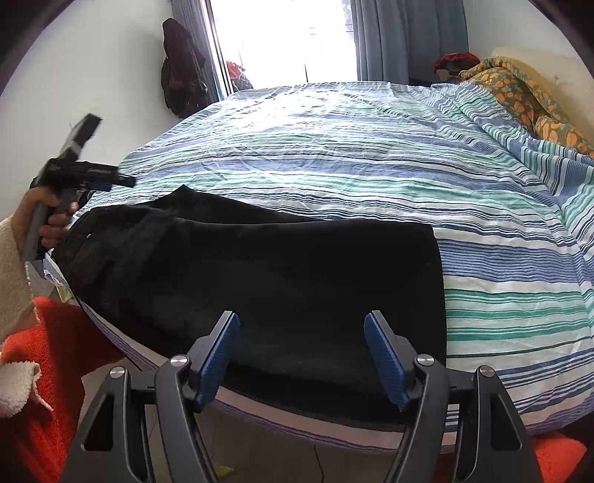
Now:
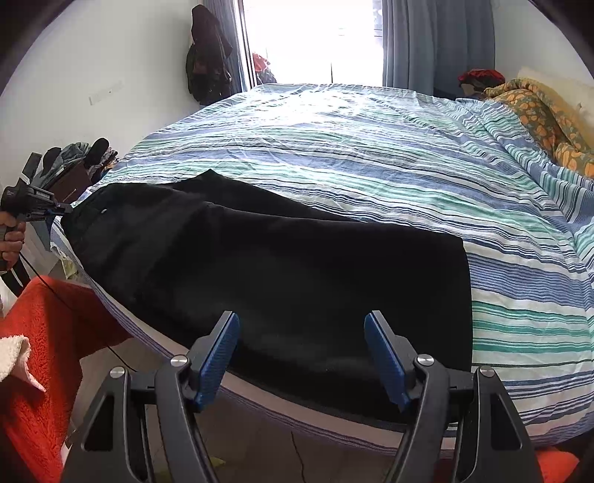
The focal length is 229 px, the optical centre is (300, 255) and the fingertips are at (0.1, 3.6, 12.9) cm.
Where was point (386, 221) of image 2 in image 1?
[353, 217]
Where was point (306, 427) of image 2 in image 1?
[289, 431]
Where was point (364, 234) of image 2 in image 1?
[331, 233]
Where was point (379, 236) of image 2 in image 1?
[347, 233]
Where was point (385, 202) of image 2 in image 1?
[353, 197]
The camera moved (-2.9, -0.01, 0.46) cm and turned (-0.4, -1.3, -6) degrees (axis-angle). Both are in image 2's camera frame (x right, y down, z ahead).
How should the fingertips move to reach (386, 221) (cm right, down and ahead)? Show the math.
Match in image 1: (353, 217)
Lens distortion: too large to triangulate
Estimated depth ~ 25.7 cm
Right of the camera ~ 10.2 cm
Down from the camera ~ -4.0 cm
From the fingertips = (right, down, depth) - fingertips = (10.2, -4.0, 25.7) - (0.1, 3.6, 12.9) = (10.1, -7.6, 12.8) cm
Between the fingers? no
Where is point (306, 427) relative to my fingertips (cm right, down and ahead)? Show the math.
Match in image 1: (289, 431)
Lens distortion: too large to triangulate
Estimated depth ~ 13.7 cm
Right of the camera ~ 0.4 cm
Down from the camera ~ 13.0 cm
From the fingertips = (right, down, depth) - fingertips = (0.4, 13.0, 13.7) - (0.1, 3.6, 12.9) = (0.3, 9.4, 0.8) cm
Between the fingers? no
